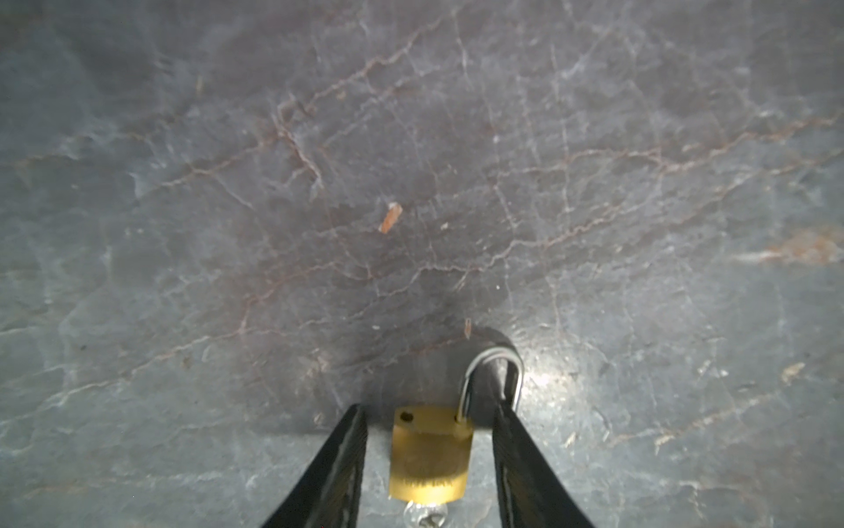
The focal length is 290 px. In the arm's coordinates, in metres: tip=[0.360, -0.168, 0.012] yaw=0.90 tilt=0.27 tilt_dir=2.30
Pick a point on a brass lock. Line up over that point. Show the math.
Brass lock: pixel (432, 431)
Spot straight below the gripper: (424, 425)
Offset right in the image ≈ 0.002 m
Offset up in the image ≈ 0.003 m
Image right, in the arm's axes = (cos(yaw), sin(yaw)) = (cos(0.90), sin(0.90)) = (0.622, 0.783)
Image up, in the arm's axes = (-sin(yaw), cos(yaw)) = (-0.783, 0.622)
Move = offset right · image right + offset up · image up = 0.002 · (0.622, 0.783) + 0.003 · (-0.783, 0.622) = (-0.001, 0.003) m
Goal = tip + move = (0.360, -0.168) + (-0.001, 0.003) = (0.359, -0.165) m
Distance to move = √((-0.001)² + 0.003²) = 0.003 m
Lined up to begin with (within 0.02 m)? 0.003 < 0.02, so yes
